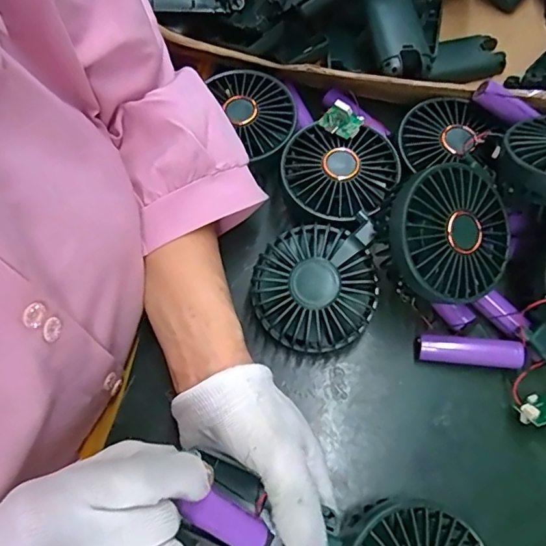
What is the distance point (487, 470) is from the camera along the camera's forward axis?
1.084 feet

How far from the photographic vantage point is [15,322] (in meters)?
0.231

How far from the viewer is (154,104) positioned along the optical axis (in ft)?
1.019

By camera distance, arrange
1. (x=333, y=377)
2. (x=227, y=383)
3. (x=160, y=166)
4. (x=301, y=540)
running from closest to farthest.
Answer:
(x=301, y=540), (x=227, y=383), (x=160, y=166), (x=333, y=377)

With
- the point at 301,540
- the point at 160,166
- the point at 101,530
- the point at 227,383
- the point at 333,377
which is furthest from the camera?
the point at 333,377

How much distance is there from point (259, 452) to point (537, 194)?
22.1 cm

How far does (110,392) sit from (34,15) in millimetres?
221

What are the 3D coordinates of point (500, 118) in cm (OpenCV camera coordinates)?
(16.7, -11.3, 36.4)

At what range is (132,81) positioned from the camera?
31.2 cm

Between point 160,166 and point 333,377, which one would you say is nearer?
point 160,166

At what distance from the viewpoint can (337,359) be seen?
35.9cm

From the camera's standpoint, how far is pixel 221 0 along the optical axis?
0.433 m

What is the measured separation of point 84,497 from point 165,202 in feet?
0.608

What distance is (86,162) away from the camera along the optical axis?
0.869 ft

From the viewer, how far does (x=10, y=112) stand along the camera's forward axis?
0.742 feet

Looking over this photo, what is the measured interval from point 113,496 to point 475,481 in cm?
23.9

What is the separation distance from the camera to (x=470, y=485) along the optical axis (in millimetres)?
329

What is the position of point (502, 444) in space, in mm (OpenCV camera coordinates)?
(155, 116, 335)

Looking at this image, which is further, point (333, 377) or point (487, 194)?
point (333, 377)

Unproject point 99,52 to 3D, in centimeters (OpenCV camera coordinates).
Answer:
(-10.0, -12.7, 28.6)

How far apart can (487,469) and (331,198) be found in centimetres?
21.3

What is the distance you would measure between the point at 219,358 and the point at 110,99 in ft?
0.577

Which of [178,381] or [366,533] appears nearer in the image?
[366,533]
